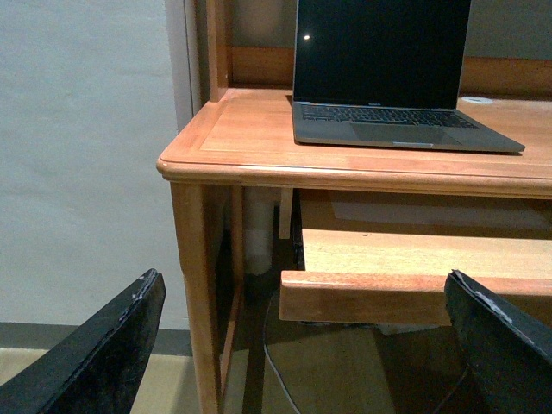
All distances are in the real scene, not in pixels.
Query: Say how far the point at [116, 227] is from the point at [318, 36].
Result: 0.561 m
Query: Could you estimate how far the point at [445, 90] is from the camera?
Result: 0.614 m
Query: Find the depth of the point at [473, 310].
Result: 0.087 m
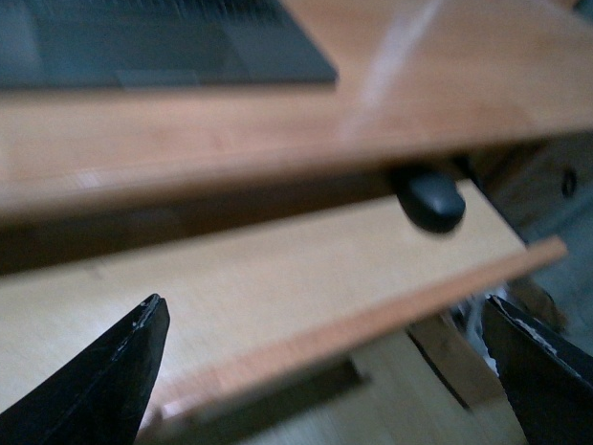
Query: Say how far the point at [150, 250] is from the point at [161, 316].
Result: 0.208 m
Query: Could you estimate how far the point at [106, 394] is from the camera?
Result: 0.072 m
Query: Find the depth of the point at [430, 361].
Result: 1.017 m
